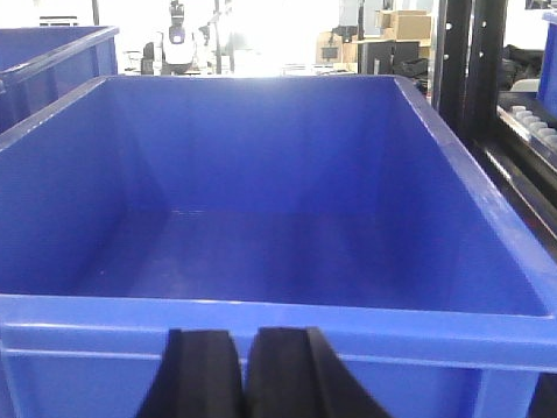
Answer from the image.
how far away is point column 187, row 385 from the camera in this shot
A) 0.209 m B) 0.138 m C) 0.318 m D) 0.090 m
D
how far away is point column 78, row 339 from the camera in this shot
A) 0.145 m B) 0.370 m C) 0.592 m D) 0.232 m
D
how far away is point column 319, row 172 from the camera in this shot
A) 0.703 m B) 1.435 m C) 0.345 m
A
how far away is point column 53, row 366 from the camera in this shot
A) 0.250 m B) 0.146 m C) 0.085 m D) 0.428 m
A
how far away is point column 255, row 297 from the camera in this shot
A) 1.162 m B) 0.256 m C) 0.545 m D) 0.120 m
C
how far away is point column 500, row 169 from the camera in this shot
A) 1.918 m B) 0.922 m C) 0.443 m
B
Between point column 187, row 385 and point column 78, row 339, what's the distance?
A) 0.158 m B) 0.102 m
A
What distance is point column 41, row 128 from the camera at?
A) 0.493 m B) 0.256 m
A
